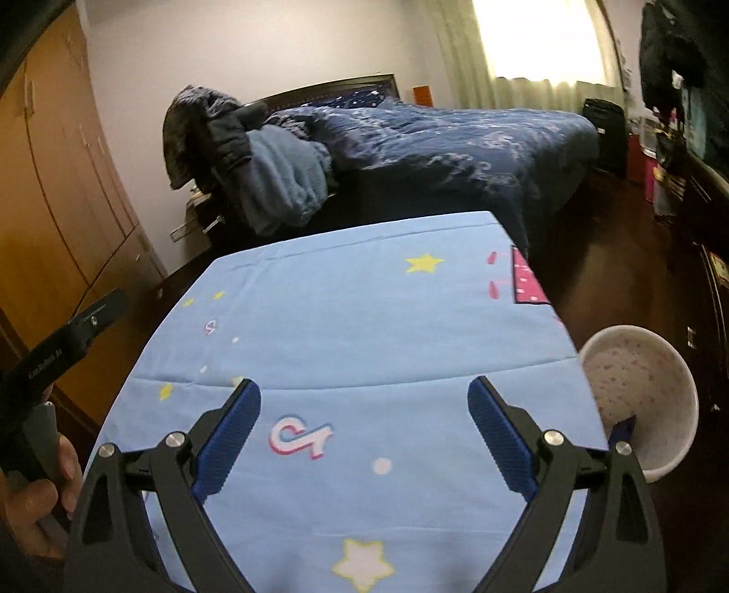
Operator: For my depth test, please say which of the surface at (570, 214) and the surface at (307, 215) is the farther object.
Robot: surface at (570, 214)
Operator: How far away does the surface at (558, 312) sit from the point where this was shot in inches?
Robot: 32.3
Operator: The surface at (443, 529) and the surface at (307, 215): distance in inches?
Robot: 34.1
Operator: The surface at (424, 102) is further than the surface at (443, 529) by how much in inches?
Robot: 97.6
